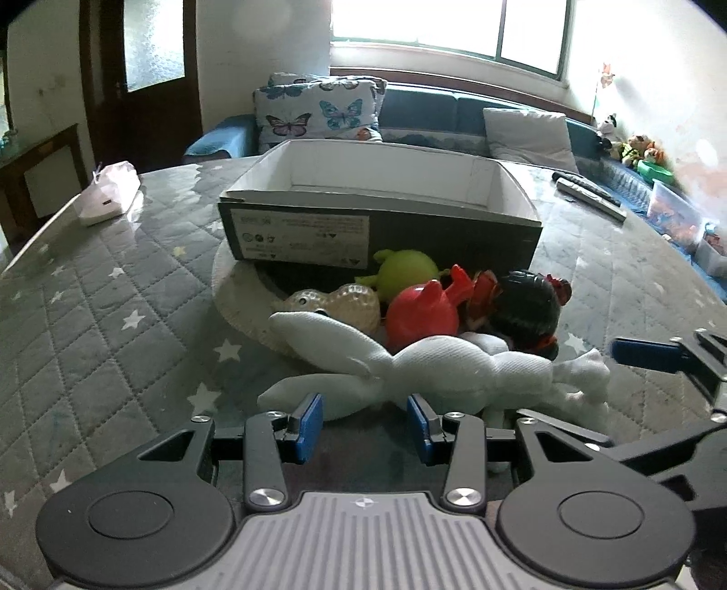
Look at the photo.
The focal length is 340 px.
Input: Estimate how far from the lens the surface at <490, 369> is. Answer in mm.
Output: The depth is 175mm.
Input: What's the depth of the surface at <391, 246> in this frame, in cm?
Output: Roughly 27.0cm from the viewpoint.
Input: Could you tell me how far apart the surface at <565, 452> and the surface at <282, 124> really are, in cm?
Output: ~170.3cm
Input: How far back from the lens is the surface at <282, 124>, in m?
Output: Estimated at 1.394m.
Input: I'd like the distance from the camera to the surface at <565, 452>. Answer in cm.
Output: Somewhere near 7.4cm.
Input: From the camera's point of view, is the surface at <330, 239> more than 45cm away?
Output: no
